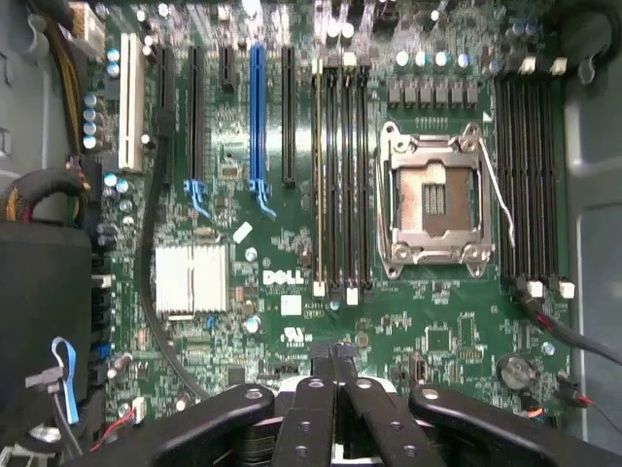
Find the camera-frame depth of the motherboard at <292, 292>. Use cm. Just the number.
25.0
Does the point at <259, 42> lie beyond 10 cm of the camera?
yes
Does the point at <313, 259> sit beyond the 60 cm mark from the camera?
no
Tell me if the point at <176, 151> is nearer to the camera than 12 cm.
no
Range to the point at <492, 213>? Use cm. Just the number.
25.4
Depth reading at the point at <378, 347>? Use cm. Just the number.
24.9
